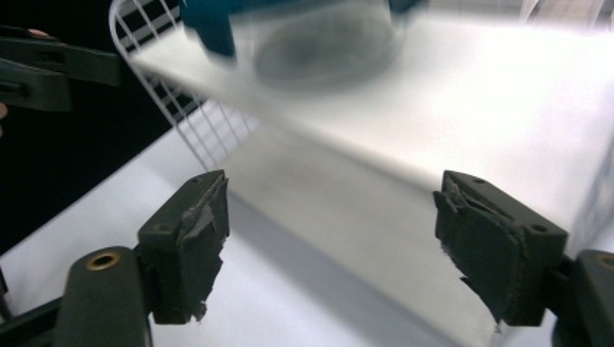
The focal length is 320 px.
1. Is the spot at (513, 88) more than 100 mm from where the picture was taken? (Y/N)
Y.
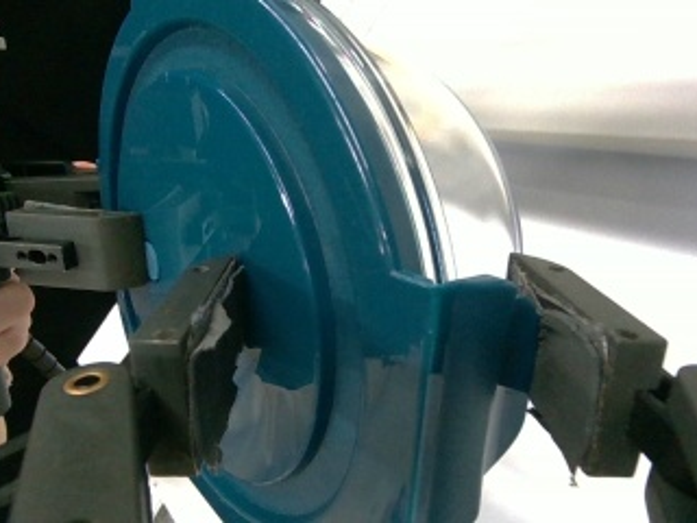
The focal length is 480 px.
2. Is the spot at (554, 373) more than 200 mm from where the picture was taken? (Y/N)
N.
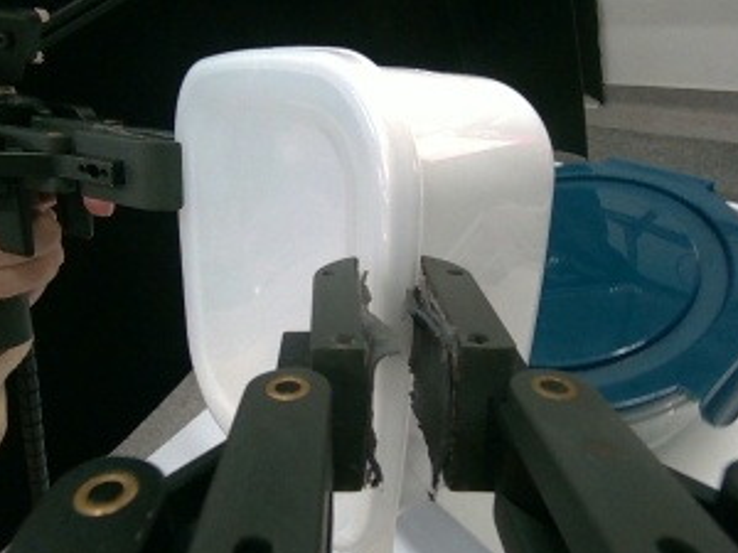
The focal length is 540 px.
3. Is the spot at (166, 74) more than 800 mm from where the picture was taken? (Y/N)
Y.
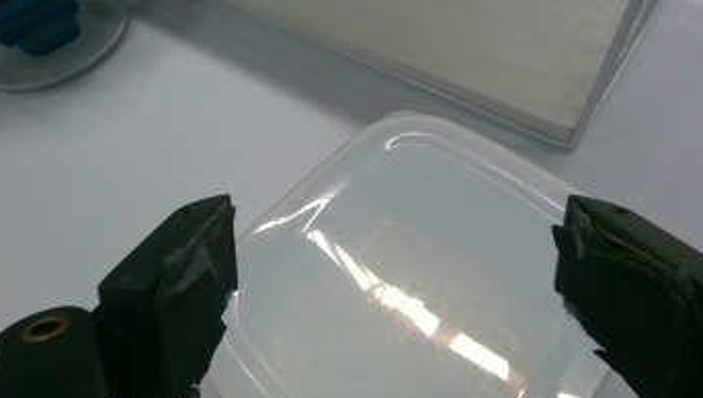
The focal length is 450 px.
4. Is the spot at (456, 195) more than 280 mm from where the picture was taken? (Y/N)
N.
